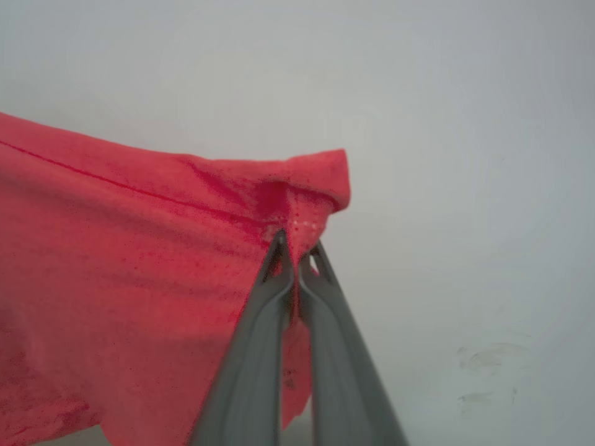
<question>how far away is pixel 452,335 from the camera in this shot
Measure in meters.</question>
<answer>0.458 meters</answer>
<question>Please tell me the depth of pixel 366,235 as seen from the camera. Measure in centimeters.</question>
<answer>40.2 centimeters</answer>
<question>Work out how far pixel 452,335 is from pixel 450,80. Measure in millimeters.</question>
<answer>356 millimeters</answer>
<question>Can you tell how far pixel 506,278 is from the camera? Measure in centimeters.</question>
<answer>41.0 centimeters</answer>
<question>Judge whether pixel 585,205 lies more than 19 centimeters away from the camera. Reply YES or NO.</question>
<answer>YES</answer>
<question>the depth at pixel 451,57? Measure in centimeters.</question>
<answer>33.6 centimeters</answer>
